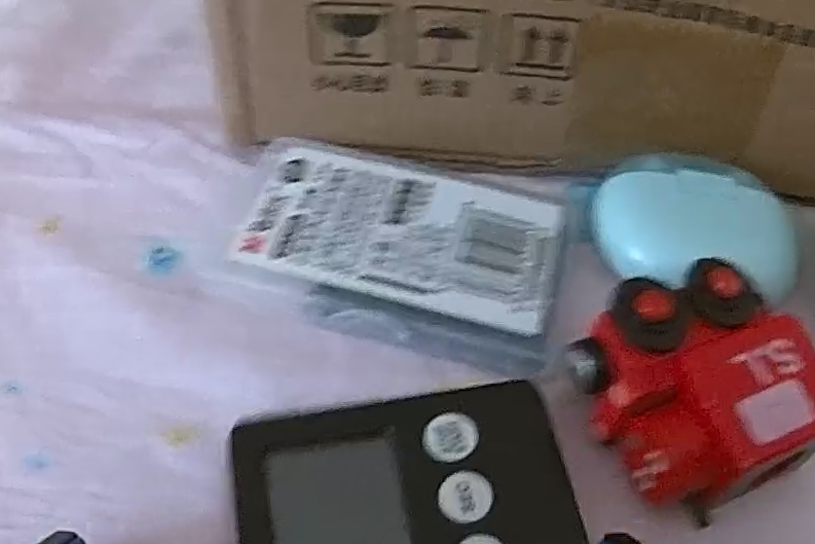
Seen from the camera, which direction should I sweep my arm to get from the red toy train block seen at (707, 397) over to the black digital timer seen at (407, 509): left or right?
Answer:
Left
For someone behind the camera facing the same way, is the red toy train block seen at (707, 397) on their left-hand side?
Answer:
No
